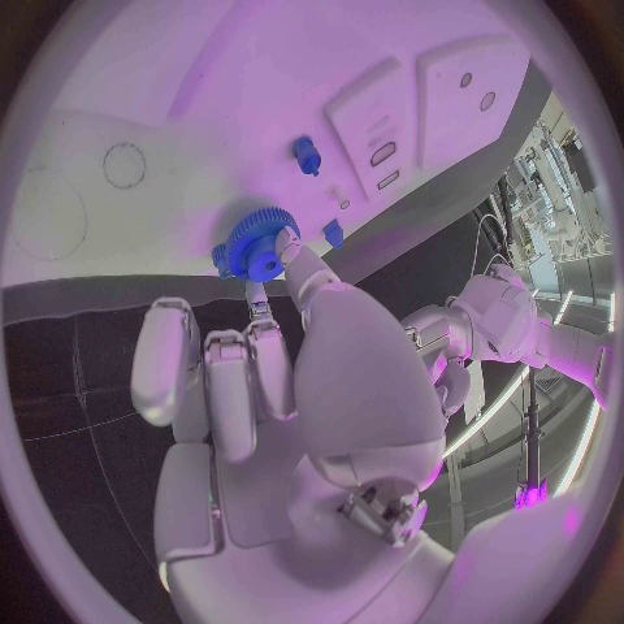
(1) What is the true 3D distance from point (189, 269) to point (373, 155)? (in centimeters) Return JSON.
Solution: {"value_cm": 18.5}
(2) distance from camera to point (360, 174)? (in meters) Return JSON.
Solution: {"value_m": 0.127}
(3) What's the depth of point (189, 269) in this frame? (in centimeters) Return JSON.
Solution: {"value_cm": 14.9}
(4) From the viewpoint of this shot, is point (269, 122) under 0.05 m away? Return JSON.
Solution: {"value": false}
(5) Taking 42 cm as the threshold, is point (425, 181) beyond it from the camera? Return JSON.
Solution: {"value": false}
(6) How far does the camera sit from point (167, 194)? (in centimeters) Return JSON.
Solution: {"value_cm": 7.5}
